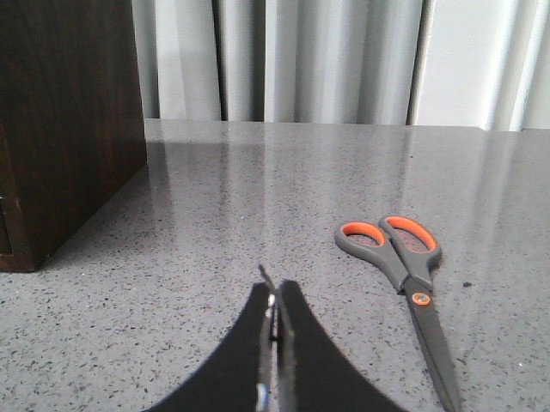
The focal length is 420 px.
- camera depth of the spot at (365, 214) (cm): 39.7
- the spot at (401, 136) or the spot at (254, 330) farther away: spot at (401, 136)
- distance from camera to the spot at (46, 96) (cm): 29.9
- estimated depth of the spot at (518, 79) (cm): 67.3
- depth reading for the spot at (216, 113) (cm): 75.1
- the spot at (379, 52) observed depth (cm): 70.2
